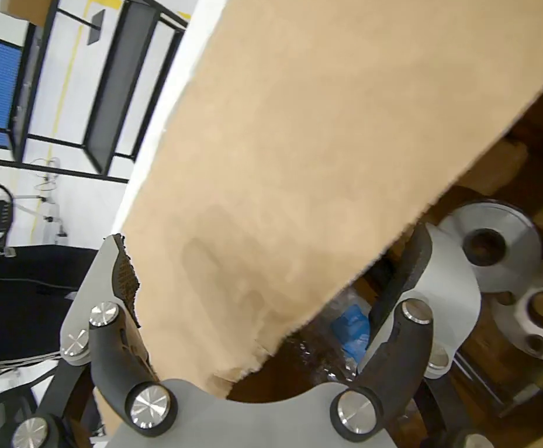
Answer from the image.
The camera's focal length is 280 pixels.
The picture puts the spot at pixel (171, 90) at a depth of 0.41 metres.
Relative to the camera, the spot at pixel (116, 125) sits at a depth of 1.22 metres.
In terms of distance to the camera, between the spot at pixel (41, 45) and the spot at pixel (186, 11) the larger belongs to the spot at pixel (186, 11).
